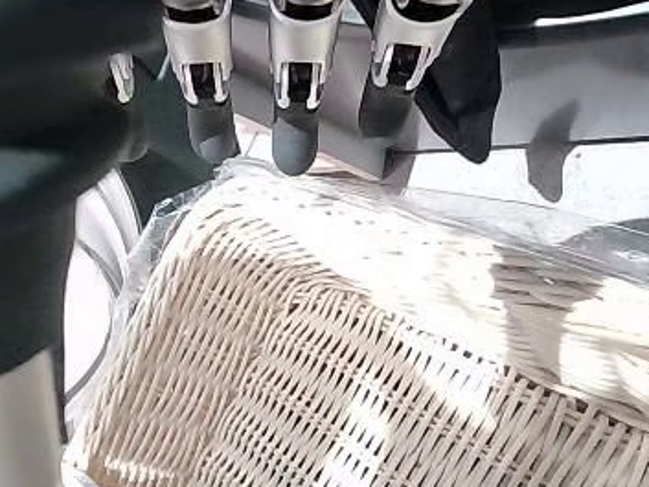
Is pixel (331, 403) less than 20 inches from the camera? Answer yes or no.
yes
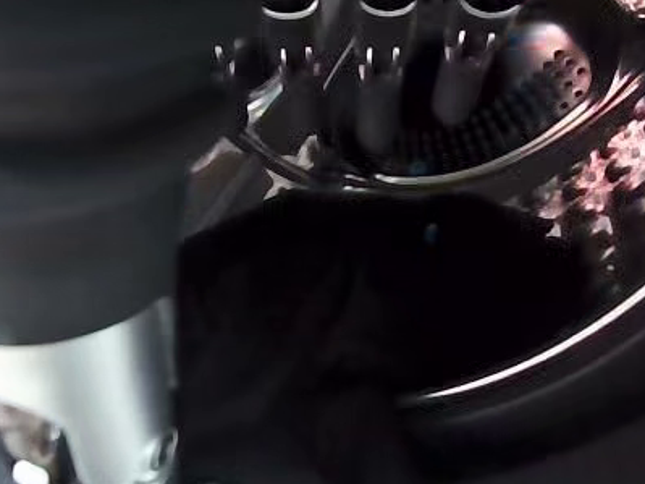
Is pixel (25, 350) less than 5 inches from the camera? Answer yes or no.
yes
